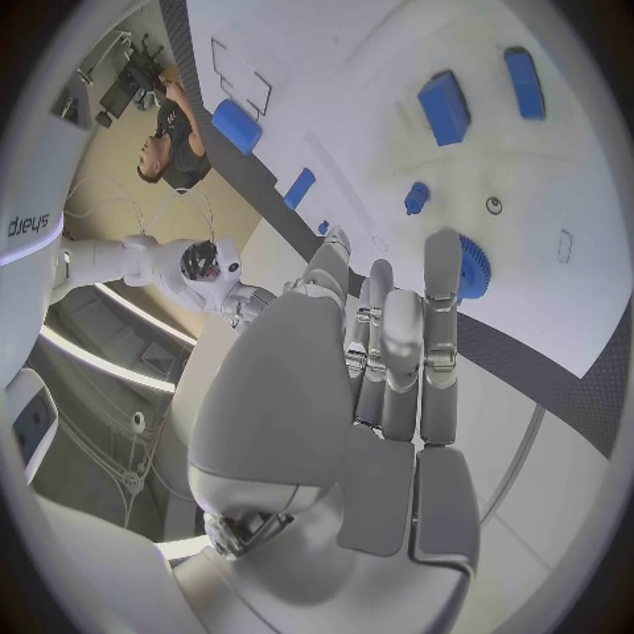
From this vantage point, how far off is the point at [400, 219]?
1: 15.2 cm
2: 7.2 cm

1: 15.2 cm

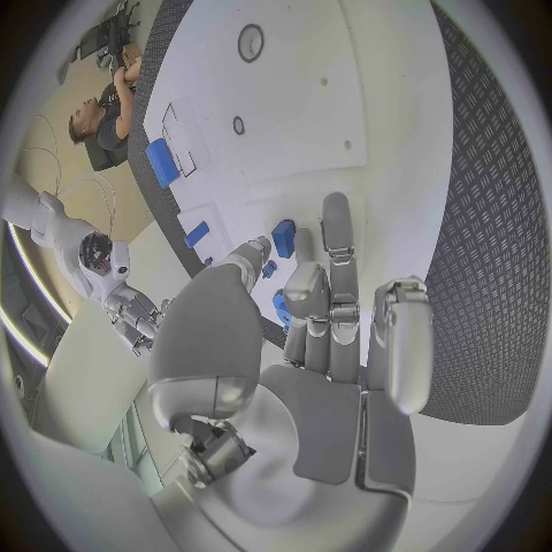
From this vantage point, how far off is the point at [137, 281]?
1: 43.3 cm
2: 91.4 cm

2: 91.4 cm

